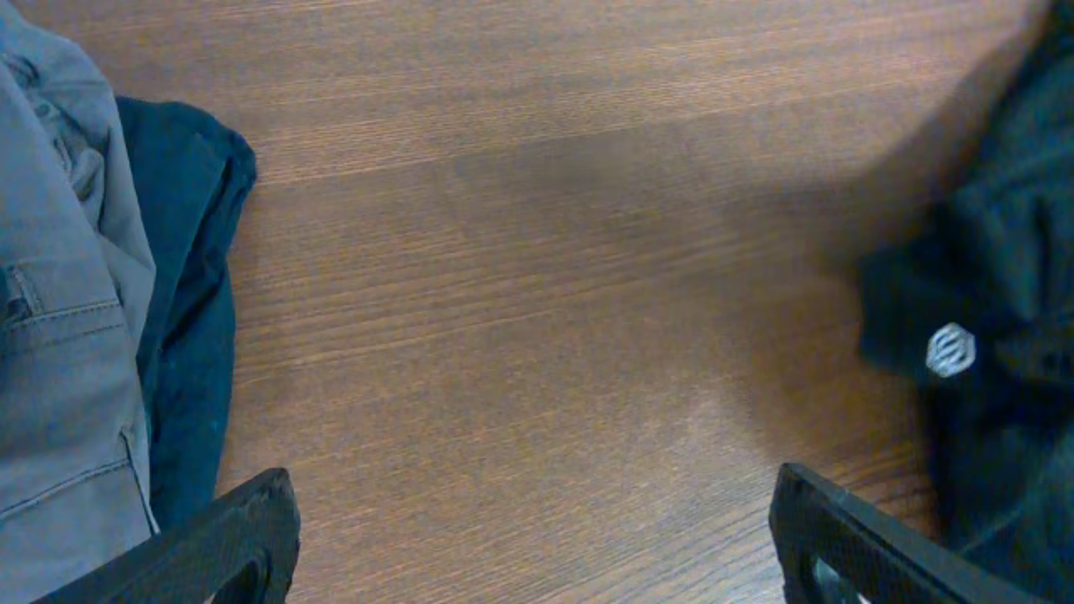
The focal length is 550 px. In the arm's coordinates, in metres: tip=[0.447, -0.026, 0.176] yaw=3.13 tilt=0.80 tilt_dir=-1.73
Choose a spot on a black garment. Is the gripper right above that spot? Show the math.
Black garment: pixel (192, 158)
Going straight down, the gripper lands at: (479, 492)
Error right in the picture ≈ -0.143 m
Error up in the picture ≈ 0.145 m
Picture right, in the arm's axes = (cos(yaw), sin(yaw)) = (cos(3.13), sin(3.13)) = (-1.000, 0.012)
Picture up, in the arm's axes = (-sin(yaw), cos(yaw)) = (-0.012, -1.000)
Move = error right × picture right + error up × picture up = -0.143 × (-1.000, 0.012) + 0.145 × (-0.012, -1.000) = (0.141, -0.147) m
Goal = tip + move = (0.447, -0.026) + (0.141, -0.147) = (0.588, -0.173) m
Length of the move = √(0.141² + (-0.147)²) = 0.204 m
Lined up (within 0.02 m)? 0.204 ≥ 0.02, so no
